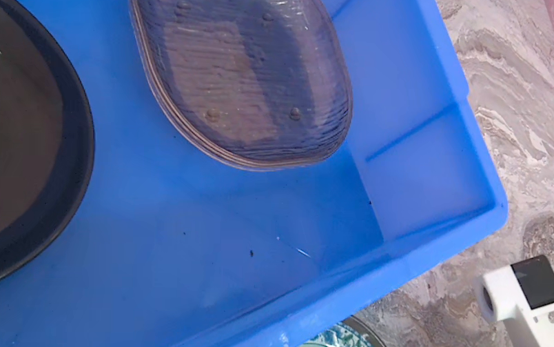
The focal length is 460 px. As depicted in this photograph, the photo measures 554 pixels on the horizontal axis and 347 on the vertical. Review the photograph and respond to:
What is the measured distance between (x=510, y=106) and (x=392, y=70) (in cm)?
27.0

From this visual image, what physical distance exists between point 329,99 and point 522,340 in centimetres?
19.7

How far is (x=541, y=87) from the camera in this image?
1.893ft

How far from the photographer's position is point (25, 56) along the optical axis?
0.23m

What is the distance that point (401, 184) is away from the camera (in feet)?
1.07

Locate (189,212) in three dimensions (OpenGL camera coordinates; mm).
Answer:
(-49, -22, -270)

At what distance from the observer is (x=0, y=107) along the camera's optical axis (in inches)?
8.74

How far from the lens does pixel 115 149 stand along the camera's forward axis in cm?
26.2

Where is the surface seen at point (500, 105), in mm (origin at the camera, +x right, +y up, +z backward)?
(246, 67, -510)

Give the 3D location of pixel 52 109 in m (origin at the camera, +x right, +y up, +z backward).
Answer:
(-0.103, 0.026, -0.229)

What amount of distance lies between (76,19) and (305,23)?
0.475 ft

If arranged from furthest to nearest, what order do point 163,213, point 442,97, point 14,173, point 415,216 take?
point 415,216 > point 442,97 > point 163,213 > point 14,173

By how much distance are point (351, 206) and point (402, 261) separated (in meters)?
0.12

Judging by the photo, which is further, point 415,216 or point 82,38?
point 415,216

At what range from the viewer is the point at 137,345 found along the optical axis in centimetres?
22.8

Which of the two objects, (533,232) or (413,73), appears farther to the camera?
(533,232)

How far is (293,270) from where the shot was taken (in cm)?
29.2

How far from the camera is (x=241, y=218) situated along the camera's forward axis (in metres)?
0.29

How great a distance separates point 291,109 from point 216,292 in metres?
0.13

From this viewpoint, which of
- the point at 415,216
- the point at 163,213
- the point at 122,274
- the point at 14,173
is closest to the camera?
the point at 14,173

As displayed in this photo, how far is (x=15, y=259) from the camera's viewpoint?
0.626 feet

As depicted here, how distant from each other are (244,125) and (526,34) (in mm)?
470

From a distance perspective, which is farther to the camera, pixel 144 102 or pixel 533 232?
pixel 533 232
